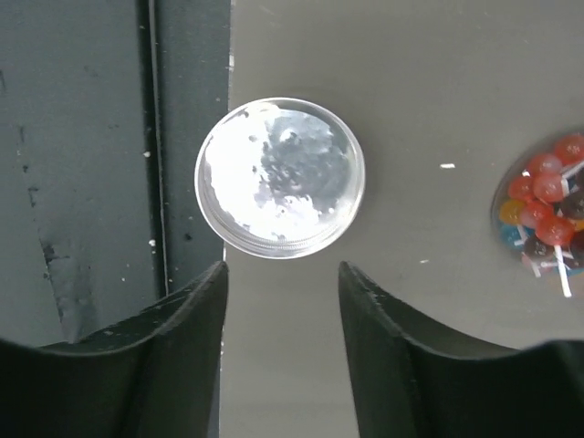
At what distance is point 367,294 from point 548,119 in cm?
15.3

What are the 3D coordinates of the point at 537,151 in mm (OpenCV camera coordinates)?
(132, -38, 190)

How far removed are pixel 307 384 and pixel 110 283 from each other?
158 mm

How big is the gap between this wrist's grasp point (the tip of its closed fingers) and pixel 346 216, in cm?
6.3

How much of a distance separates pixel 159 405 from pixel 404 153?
16.5 cm

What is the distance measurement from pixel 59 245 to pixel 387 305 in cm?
18.8

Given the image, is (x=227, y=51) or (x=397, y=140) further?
(x=397, y=140)

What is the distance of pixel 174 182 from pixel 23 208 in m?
0.080

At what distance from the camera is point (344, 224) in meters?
0.196

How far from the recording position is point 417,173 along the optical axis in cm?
19.4

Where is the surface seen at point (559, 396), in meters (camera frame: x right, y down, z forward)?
(0.025, 0.016, 0.033)

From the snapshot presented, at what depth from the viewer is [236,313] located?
0.771ft

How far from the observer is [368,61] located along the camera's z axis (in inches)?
6.60

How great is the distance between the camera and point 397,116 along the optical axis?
18.0 centimetres

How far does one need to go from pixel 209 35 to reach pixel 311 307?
0.548ft

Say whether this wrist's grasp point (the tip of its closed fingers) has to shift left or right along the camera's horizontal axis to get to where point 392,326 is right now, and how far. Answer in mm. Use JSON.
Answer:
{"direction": "right", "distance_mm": 27}

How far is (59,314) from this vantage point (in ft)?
0.729

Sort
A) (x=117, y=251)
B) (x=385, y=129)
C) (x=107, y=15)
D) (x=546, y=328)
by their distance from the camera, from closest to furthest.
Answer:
(x=107, y=15) < (x=385, y=129) < (x=117, y=251) < (x=546, y=328)

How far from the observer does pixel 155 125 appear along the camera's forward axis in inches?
7.19

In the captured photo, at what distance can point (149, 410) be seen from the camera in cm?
6.1

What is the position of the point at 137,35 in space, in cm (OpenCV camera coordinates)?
(-6.9, -8.3, 15.7)

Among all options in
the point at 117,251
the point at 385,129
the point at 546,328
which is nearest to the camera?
the point at 385,129

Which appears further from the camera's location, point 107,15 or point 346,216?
point 346,216

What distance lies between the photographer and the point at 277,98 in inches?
6.77

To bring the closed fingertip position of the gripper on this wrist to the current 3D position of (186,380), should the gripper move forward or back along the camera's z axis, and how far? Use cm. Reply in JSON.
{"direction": "back", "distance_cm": 6.6}

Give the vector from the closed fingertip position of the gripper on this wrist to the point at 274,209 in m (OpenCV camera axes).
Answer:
(-0.006, -0.027, 0.052)
